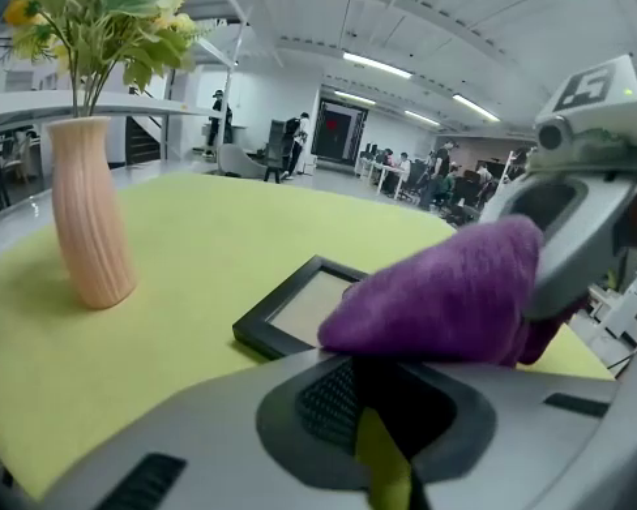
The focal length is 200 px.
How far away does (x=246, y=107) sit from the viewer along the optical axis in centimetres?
426.4

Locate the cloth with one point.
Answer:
(443, 298)

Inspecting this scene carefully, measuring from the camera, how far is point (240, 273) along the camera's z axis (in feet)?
0.63

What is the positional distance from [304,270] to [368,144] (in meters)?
5.90

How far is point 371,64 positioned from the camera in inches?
96.22

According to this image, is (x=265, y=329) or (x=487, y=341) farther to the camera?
(x=265, y=329)

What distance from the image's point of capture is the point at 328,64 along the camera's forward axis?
3458mm

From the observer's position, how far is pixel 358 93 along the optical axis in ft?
14.28

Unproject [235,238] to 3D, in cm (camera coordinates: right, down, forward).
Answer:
(-10.5, -2.1, 24.8)

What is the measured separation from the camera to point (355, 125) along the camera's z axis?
4.93 metres

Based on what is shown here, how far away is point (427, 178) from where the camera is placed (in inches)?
164.69

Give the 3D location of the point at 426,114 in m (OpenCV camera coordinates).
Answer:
(2.863, -4.035, 4.242)

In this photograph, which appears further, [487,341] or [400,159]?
[400,159]

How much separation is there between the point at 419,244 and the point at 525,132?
586.6 centimetres

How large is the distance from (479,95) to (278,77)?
4634 mm

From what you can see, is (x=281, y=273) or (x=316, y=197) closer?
(x=281, y=273)

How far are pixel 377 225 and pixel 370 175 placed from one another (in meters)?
5.50

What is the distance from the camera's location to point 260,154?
15.993 ft
